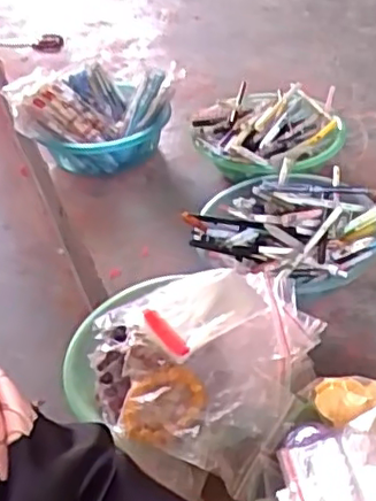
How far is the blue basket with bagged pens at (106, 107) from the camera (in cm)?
116.4
